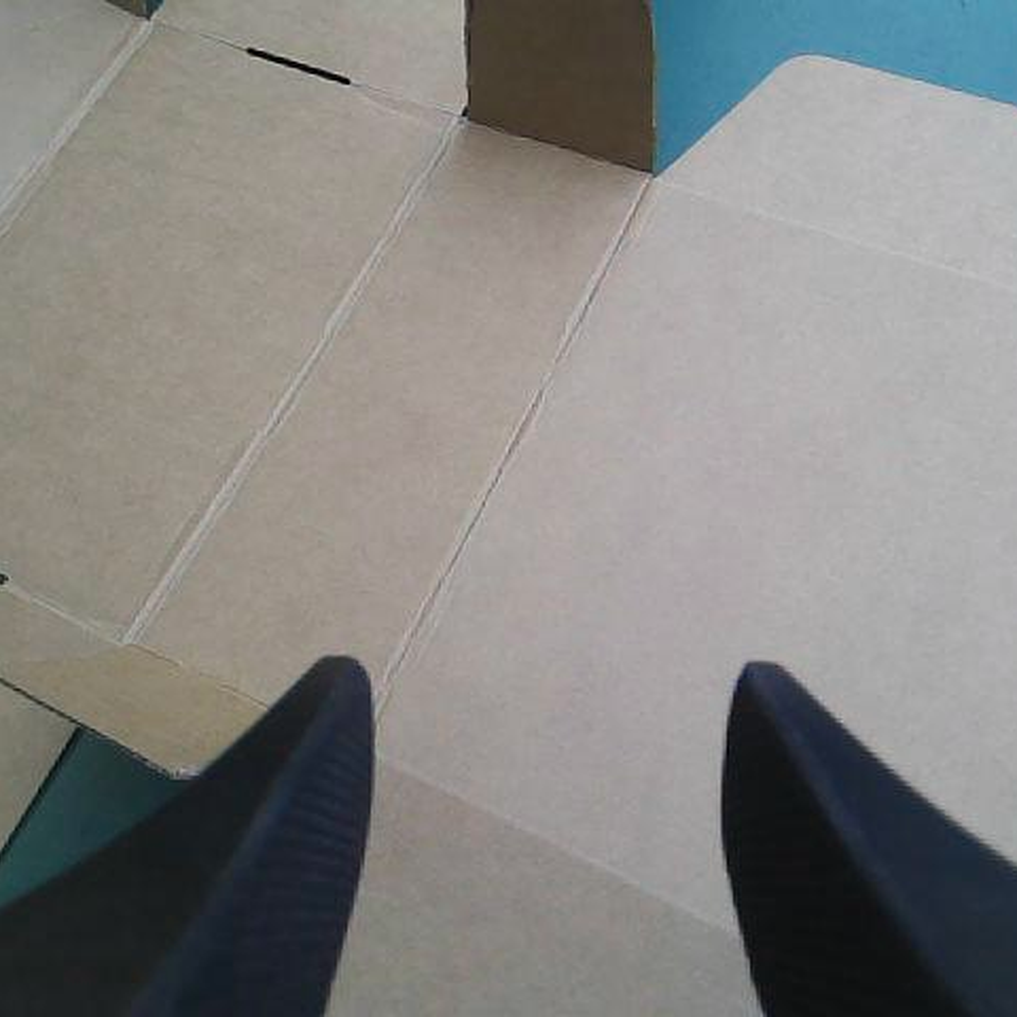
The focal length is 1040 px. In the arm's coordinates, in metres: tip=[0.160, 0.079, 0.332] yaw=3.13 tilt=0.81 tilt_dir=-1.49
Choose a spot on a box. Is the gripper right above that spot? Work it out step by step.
Box: pixel (812, 469)
Spot straight below the gripper: (606, 883)
Offset right in the picture ≈ 0.082 m
Offset up in the picture ≈ 0.150 m
Picture right, in the arm's axes = (cos(yaw), sin(yaw)) = (cos(3.13), sin(3.13)) = (-1.000, 0.012)
Picture up, in the arm's axes = (-sin(yaw), cos(yaw)) = (-0.012, -1.000)
Move = offset right × picture right + offset up × picture up = 0.082 × (-1.000, 0.012) + 0.150 × (-0.012, -1.000) = (-0.084, -0.149) m
New position = tip + move = (0.160, 0.079) + (-0.084, -0.149) = (0.076, -0.070) m
Distance to move = √((-0.084)² + (-0.149)²) = 0.171 m
Lined up (within 0.02 m)? 0.171 ≥ 0.02, so no
